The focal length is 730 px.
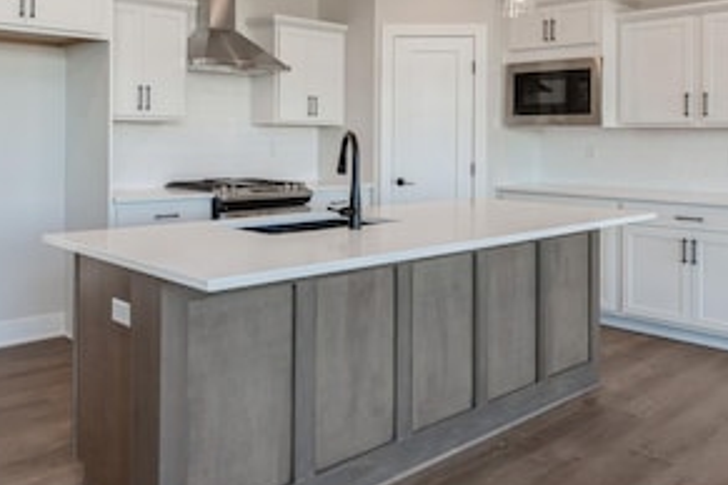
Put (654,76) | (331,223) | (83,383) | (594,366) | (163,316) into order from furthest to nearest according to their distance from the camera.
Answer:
(654,76) > (594,366) > (331,223) > (83,383) > (163,316)

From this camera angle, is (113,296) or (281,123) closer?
(113,296)

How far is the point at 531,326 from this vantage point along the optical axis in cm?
345

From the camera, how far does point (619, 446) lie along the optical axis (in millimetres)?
3249

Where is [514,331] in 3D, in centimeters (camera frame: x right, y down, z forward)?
(64, 36, 334)

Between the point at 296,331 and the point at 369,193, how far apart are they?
3.31 meters

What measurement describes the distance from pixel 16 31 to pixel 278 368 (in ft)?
8.10

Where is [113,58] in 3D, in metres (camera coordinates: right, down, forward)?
(-1.49, -1.09, 4.14)

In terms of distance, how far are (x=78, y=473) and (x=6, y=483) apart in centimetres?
25

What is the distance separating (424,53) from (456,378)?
3089 millimetres

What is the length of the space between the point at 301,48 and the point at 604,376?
301 cm

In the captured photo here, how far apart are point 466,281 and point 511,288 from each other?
0.33 meters

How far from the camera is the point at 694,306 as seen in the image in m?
4.68

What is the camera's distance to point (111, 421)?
246 cm

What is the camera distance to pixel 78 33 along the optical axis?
381 cm

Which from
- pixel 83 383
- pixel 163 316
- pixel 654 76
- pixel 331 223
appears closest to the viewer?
pixel 163 316

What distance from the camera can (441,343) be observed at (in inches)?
117

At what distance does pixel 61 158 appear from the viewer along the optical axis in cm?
449

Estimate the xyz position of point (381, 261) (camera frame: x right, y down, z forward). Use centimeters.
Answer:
(5, 5, 228)

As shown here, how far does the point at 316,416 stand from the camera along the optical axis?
2.52 meters

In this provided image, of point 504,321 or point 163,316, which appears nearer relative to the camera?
point 163,316

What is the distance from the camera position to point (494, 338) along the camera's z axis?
3.22m

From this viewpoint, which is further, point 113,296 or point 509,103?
point 509,103
